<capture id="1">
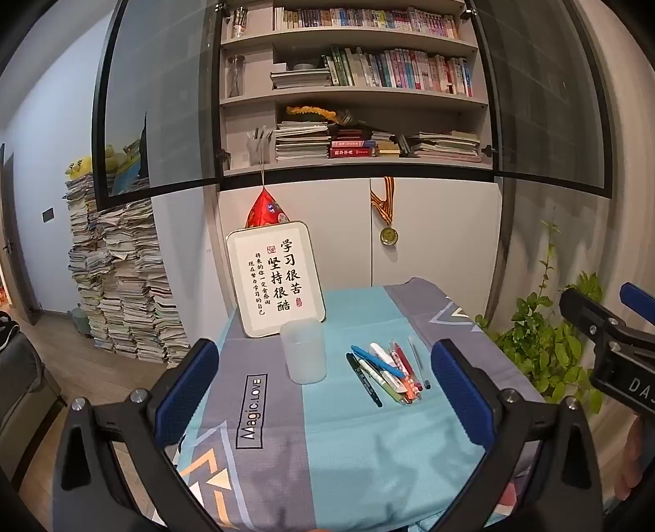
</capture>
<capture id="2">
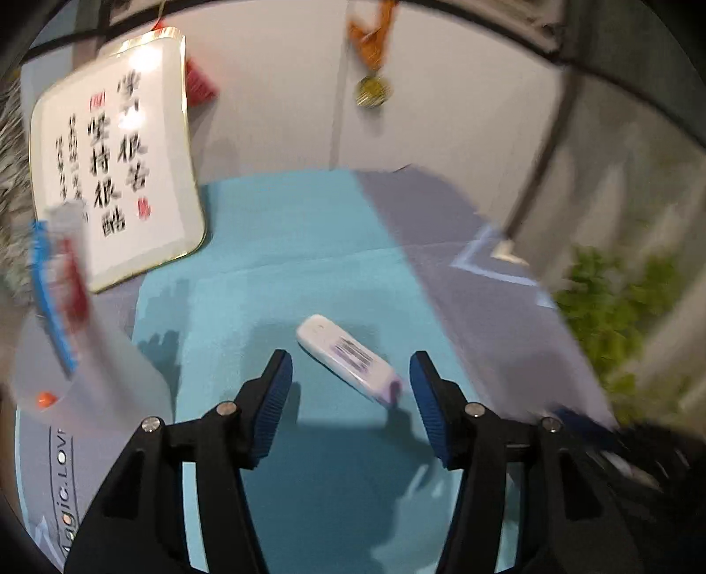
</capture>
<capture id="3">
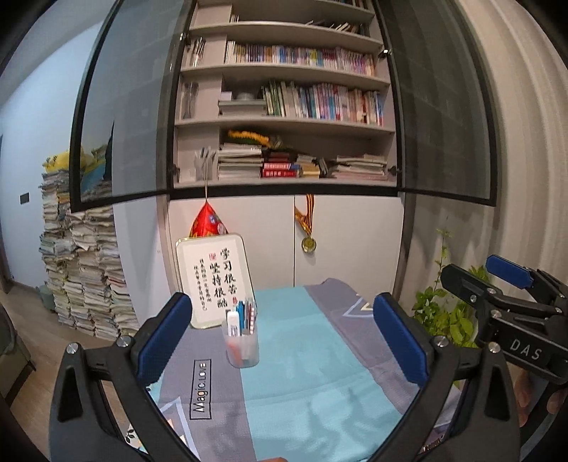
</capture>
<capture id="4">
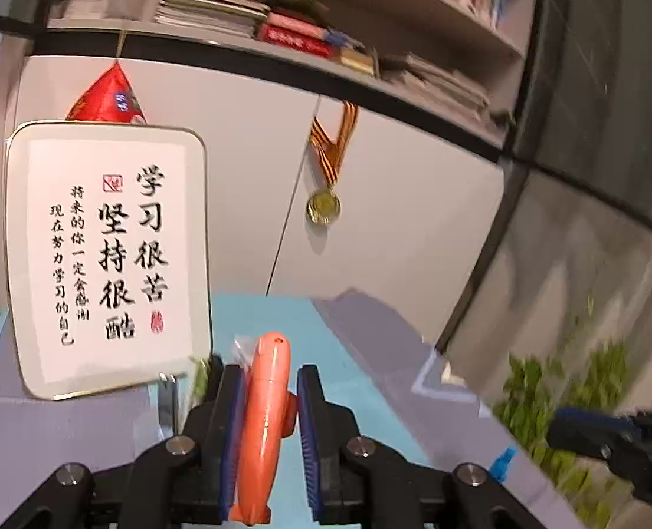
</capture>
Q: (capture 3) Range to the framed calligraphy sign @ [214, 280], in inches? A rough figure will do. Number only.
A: 22
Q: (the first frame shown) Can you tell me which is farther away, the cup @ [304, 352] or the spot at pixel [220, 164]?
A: spot at pixel [220, 164]
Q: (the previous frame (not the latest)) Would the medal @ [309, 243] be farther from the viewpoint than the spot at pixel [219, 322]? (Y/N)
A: Y
